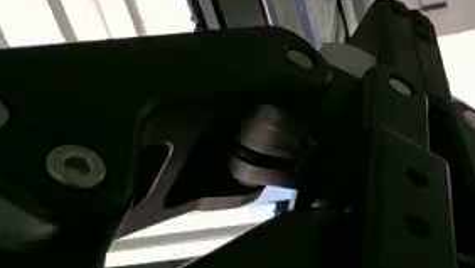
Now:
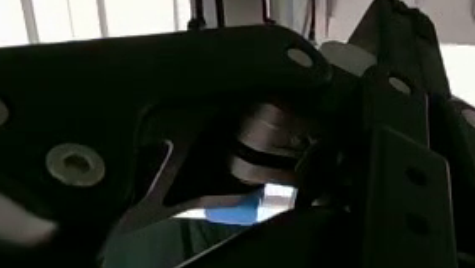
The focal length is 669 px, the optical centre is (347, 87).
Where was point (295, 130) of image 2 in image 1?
moved
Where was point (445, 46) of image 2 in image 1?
out of view
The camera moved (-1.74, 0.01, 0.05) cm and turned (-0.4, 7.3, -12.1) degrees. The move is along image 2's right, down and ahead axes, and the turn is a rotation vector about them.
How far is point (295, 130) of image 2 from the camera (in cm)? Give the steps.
Match in image 1: it moved, so can't triangulate
Estimated depth ≈ 11.2 cm
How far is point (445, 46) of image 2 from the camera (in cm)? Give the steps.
Match in image 1: out of view, so can't triangulate
Estimated depth ≈ 35.1 cm
